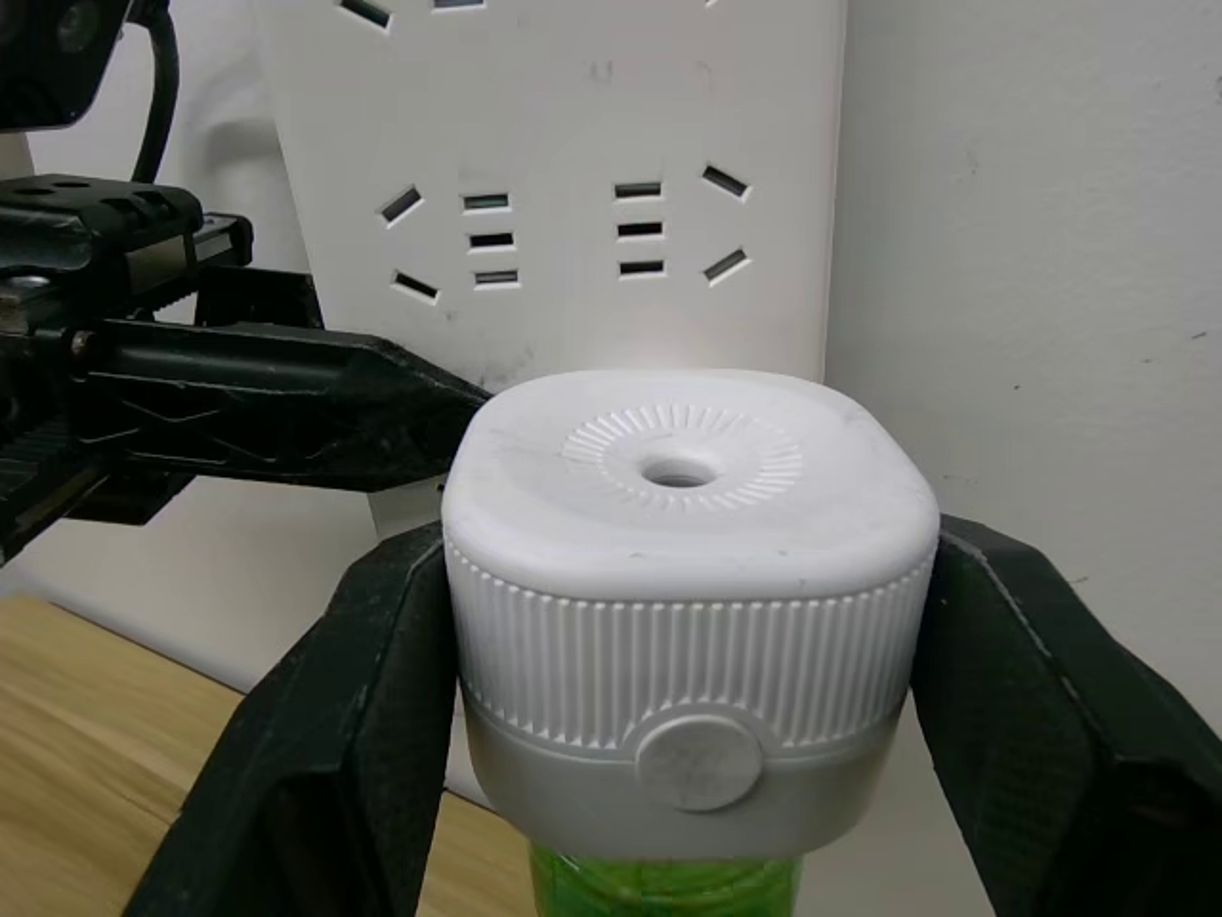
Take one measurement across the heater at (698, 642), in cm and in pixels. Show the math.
Real size ≈ 5.0 cm
Edges: (457, 642), (915, 642)
Apparent size = 915 − 457 = 458 px
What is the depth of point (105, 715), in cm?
40.9
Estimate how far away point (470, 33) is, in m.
0.10
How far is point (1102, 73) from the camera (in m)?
0.13
